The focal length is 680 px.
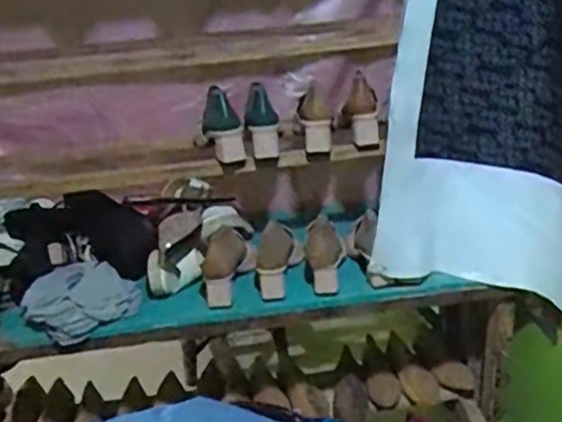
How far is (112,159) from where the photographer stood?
157.3 cm

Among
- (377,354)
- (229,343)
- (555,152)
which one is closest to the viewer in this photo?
(555,152)

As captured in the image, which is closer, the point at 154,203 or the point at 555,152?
the point at 555,152

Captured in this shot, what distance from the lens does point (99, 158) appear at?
60.34 inches

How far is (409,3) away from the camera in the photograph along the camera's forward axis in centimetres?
120.7

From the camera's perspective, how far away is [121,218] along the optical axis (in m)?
1.512

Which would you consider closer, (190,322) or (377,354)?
(190,322)

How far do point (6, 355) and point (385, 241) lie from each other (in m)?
0.748

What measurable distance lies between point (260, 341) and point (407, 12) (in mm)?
1328

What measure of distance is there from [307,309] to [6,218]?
0.707 m

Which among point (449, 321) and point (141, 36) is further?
point (449, 321)

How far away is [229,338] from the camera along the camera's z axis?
7.292 ft

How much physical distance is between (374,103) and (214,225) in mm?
400

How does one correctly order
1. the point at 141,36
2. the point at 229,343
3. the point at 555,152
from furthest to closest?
the point at 229,343
the point at 141,36
the point at 555,152

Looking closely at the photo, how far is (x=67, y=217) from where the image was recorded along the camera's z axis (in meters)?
1.512

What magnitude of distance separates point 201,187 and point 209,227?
0.109 metres

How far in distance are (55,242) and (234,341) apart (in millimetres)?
916

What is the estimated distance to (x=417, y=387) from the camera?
1591 millimetres

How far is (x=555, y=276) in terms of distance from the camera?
4.056 feet

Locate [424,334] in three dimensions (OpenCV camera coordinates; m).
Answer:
(0.384, 0.332, 1.812)

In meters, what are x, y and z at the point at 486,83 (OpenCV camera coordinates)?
(0.381, -0.236, 1.245)

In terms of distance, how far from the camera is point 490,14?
1.213 metres

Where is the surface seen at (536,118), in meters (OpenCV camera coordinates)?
(0.469, -0.169, 1.234)
